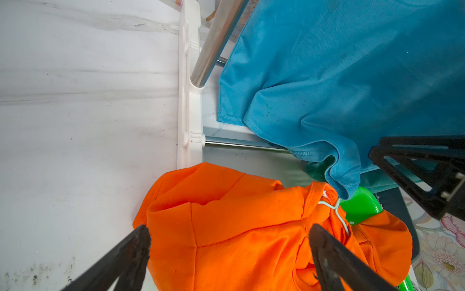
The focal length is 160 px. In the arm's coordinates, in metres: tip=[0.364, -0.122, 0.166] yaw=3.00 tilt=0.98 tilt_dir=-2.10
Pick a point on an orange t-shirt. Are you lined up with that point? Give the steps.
Orange t-shirt: pixel (230, 224)
Going straight down, the gripper lands at: (206, 230)
Offset right in the picture ≈ 0.021 m
Offset up in the picture ≈ 0.004 m
Picture right, in the arm's axes = (cos(yaw), sin(yaw)) = (cos(3.00), sin(3.00)) = (-0.990, 0.141)
Picture up, in the arm's axes = (-sin(yaw), cos(yaw)) = (-0.141, -0.990)
Move = offset right · picture right + offset up · picture up = 0.021 · (-0.990, 0.141) + 0.004 · (-0.141, -0.990) = (-0.021, -0.001) m
New position = tip + move = (0.364, -0.122) + (-0.021, -0.001) = (0.343, -0.123) m
Length of the move = √((-0.021)² + (-0.001)²) = 0.021 m
Lined up (within 0.02 m)? 0.021 ≥ 0.02, so no
